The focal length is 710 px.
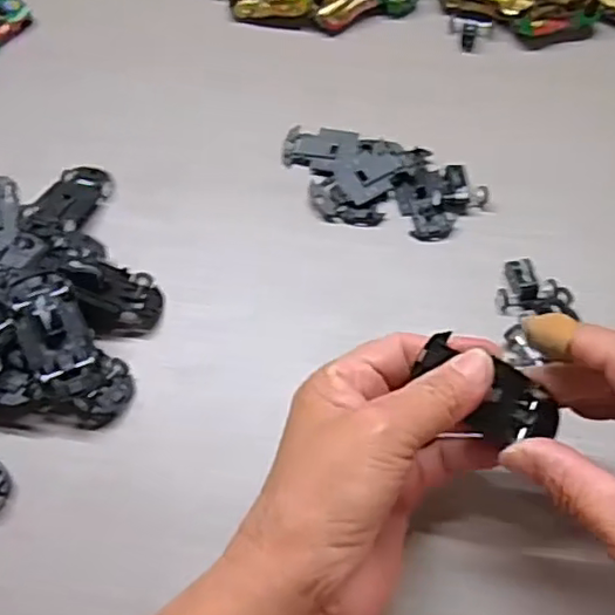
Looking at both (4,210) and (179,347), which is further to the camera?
(4,210)

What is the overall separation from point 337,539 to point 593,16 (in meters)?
0.422

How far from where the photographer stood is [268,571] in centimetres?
23.9

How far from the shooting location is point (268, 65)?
0.506 metres

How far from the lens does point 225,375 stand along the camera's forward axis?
1.219 feet

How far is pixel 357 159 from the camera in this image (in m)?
0.424

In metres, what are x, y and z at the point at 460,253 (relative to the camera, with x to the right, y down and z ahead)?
(0.088, -0.031, 0.400)

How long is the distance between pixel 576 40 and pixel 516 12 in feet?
0.157

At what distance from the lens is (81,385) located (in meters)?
0.347

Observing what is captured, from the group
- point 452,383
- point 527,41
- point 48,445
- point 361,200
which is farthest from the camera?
point 527,41

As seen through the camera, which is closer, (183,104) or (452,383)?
(452,383)

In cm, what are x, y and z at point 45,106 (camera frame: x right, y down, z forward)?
(-18.5, -14.2, 50.6)

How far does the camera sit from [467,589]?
306 mm

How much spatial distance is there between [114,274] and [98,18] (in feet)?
0.835

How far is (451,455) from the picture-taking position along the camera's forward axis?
12.22 inches

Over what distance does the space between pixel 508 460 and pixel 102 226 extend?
26.5 centimetres

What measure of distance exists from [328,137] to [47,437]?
0.234 meters

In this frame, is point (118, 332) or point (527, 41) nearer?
point (118, 332)

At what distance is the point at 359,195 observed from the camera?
0.414 m

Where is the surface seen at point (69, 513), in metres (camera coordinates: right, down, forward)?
(-0.107, 0.093, 0.329)

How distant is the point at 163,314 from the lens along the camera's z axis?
389 millimetres

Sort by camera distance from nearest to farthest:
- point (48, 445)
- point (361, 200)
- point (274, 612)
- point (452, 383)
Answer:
point (274, 612), point (452, 383), point (48, 445), point (361, 200)

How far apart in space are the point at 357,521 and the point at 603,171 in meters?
0.290
